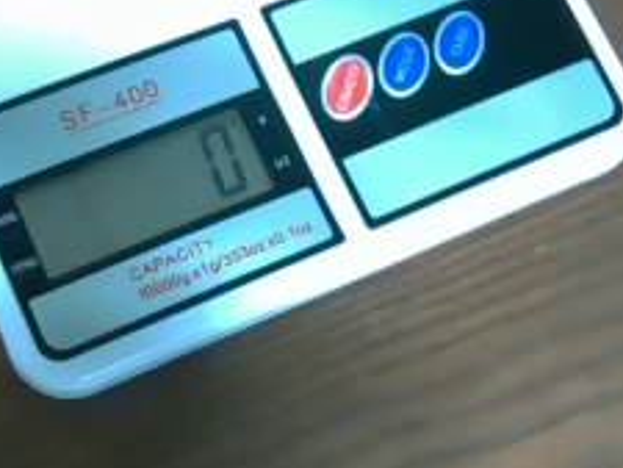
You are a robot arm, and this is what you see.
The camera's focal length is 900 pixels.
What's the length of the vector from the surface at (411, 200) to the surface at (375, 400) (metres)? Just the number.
0.044

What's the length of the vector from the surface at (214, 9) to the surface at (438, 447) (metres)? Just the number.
0.107

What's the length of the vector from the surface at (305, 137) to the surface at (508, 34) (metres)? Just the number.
0.054

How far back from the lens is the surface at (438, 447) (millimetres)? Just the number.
196

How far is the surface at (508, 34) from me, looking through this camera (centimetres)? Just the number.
21.9

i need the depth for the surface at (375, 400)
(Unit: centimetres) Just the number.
19.8

